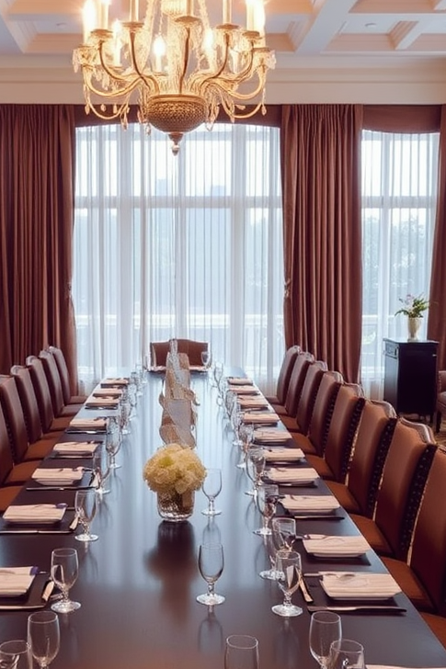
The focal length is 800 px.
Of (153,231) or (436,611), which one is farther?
(153,231)

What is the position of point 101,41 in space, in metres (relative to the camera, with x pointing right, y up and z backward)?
(-0.53, 1.26, -3.48)

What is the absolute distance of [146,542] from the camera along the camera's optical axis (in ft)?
7.41

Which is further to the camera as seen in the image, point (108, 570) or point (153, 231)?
point (153, 231)

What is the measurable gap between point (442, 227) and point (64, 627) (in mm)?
6996

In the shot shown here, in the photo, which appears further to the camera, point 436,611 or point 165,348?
point 165,348

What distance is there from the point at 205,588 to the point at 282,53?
650cm

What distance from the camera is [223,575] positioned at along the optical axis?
6.60 ft

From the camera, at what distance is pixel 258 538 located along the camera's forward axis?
7.61 feet

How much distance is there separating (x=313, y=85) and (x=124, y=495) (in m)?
6.00

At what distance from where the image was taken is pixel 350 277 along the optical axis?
7.97 meters

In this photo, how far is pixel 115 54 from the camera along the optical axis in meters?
3.80

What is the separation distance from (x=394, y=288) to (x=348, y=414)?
456cm

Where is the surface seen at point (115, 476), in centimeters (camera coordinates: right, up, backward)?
(-41, -54, -298)

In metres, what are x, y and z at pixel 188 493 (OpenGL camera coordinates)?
(-0.10, -0.48, -2.40)

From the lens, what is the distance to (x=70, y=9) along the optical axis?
631 centimetres

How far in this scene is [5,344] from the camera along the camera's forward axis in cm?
776

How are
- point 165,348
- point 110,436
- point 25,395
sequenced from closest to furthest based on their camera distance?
1. point 110,436
2. point 25,395
3. point 165,348

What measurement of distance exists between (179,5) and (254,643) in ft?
9.40

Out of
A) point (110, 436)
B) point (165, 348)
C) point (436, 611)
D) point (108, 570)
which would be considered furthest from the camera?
point (165, 348)

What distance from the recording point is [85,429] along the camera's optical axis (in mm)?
3899

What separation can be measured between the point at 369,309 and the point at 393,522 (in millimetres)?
5442

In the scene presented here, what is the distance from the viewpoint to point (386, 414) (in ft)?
11.0
